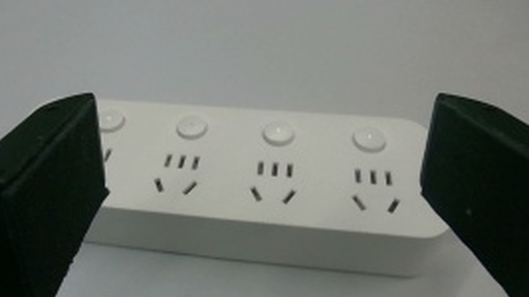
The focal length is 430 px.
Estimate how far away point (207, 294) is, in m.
0.184
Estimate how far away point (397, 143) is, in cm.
20.2
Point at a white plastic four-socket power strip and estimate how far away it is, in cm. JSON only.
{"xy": [260, 189], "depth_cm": 18.7}
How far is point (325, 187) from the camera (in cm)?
18.6
